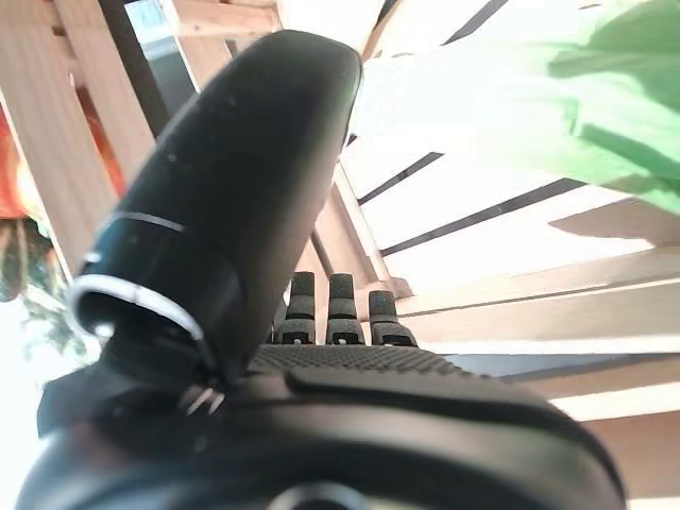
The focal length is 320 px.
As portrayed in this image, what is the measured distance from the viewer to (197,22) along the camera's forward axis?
13.77 inches

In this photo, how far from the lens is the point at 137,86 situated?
13.71 inches

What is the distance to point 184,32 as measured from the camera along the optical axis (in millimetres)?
345

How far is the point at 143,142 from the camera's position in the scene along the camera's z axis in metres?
0.339

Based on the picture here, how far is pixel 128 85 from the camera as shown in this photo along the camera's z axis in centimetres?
34.4

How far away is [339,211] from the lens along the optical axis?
15.16 inches

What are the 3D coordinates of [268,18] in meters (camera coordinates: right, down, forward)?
(-0.055, -0.282, 0.383)

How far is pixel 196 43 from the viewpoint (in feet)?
1.148

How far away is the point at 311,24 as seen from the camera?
1.173 feet

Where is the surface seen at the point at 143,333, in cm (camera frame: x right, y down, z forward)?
(-2.8, 1.3, 5.3)
